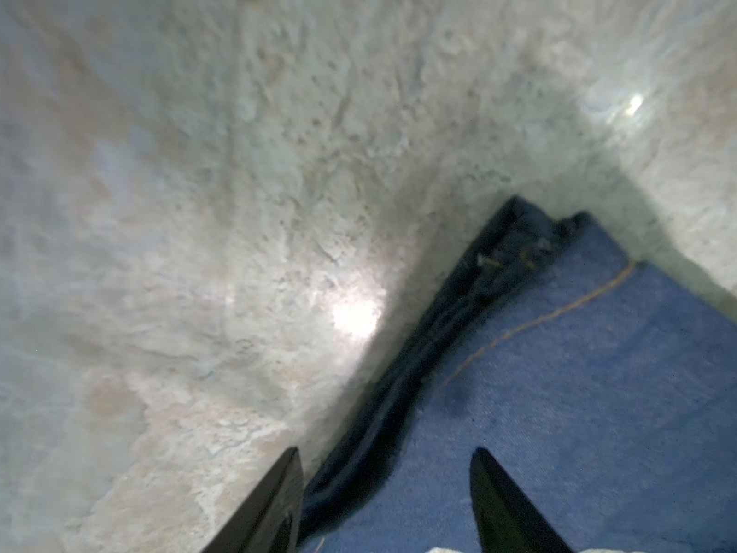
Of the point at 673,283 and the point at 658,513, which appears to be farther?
the point at 658,513

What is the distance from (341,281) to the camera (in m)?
0.077

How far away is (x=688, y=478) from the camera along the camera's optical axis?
12.9 centimetres

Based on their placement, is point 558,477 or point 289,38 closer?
point 289,38

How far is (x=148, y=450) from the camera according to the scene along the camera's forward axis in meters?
0.101

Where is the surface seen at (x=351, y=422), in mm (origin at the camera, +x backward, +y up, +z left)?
(-109, -48, 6)

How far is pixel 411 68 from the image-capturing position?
5.5 centimetres

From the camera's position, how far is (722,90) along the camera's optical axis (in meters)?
0.063

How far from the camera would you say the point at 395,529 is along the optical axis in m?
0.124

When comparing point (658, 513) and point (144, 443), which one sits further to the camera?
point (658, 513)

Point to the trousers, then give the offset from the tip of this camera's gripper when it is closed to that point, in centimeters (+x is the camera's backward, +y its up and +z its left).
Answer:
(620, 407), offset (-1.2, 0.7, -8.6)

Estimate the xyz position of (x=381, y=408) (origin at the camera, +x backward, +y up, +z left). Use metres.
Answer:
(-0.101, -0.041, -0.004)

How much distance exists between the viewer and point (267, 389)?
9.3 cm

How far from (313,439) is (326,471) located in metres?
0.014

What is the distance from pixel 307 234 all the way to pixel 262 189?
12 millimetres

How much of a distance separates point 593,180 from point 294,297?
0.076 meters

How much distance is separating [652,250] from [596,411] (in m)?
0.057

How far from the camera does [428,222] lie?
7.1cm
